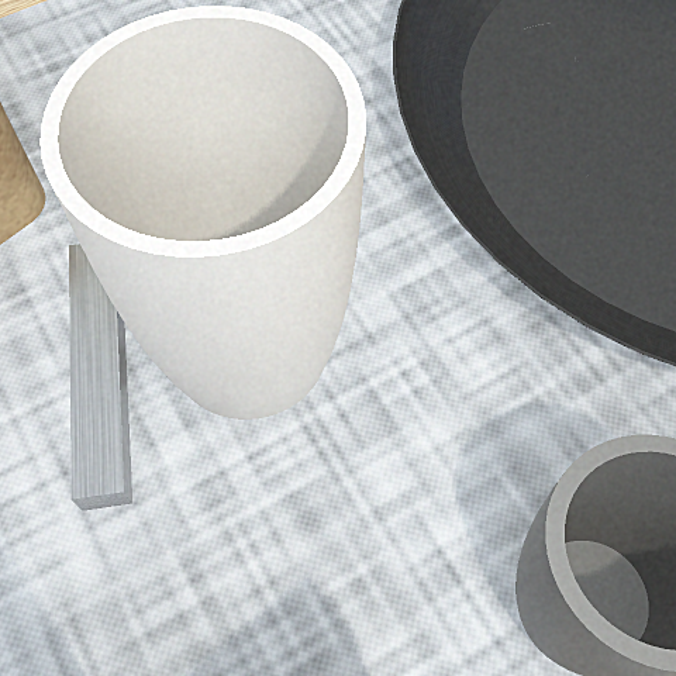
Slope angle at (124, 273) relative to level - 90 deg
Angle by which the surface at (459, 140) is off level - 34 deg
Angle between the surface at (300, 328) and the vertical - 3 deg
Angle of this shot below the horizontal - 63 deg
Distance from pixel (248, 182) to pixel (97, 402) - 9 centimeters
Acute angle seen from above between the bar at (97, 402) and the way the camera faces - 9 deg
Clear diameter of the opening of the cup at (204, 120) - 7 centimeters
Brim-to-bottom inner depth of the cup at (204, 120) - 11 centimeters
